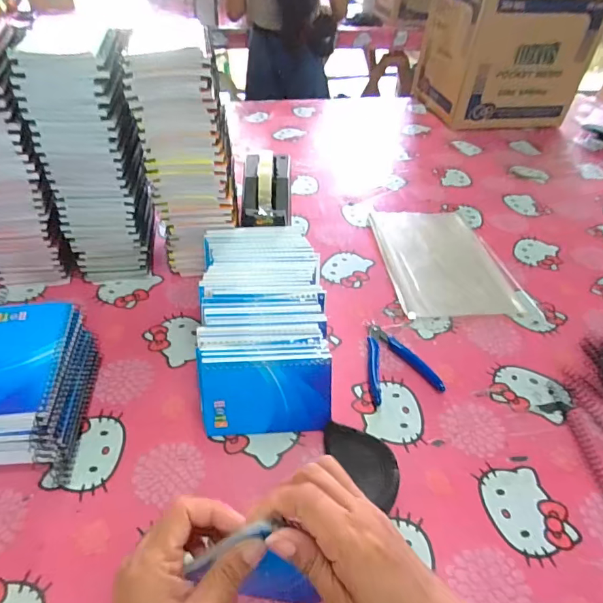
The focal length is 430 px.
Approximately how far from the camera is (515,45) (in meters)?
0.993

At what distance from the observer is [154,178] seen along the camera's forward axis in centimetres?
51.7

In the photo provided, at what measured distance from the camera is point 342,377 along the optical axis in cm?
50.7

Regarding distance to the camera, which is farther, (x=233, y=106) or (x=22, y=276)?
(x=233, y=106)

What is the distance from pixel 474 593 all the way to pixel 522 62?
1.092 meters

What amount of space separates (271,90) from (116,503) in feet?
5.792

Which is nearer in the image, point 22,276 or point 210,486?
point 210,486

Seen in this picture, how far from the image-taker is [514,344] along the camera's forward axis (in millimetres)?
565

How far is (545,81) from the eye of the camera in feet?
3.468

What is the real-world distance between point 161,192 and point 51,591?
0.424m

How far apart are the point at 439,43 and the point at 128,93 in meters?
0.935

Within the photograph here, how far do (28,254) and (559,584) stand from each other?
677 millimetres

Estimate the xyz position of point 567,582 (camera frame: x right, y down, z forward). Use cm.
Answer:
(22.4, 23.7, 36.7)

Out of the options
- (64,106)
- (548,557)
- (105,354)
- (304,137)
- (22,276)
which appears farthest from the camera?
(304,137)

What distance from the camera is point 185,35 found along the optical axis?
6.276 feet

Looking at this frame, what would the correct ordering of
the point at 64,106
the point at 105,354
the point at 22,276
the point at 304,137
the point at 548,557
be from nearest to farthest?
the point at 548,557, the point at 64,106, the point at 105,354, the point at 22,276, the point at 304,137

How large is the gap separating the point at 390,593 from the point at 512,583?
0.221 meters

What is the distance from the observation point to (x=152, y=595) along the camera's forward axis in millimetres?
214

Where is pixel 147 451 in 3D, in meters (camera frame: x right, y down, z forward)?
(-0.156, 0.151, 0.421)

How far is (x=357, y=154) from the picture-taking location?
0.966 metres

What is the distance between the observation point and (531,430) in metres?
0.468

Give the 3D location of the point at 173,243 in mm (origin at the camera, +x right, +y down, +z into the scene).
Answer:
(-177, -80, 584)

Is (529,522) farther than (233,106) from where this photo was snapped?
No
